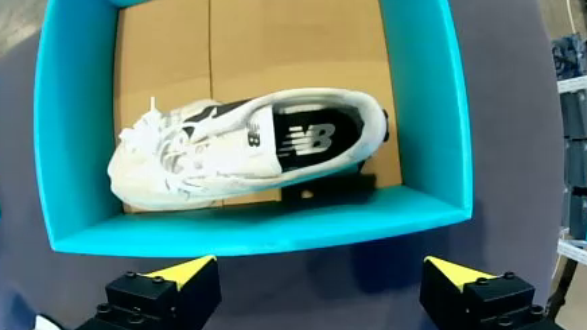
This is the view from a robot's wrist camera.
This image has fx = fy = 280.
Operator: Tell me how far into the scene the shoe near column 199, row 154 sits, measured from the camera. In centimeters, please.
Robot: 21.7 cm
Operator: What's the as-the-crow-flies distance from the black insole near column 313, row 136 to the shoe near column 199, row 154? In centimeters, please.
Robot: 10.6 cm
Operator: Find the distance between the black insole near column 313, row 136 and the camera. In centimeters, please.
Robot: 26.7 cm
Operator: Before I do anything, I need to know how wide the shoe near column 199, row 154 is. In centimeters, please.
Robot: 7.0 cm
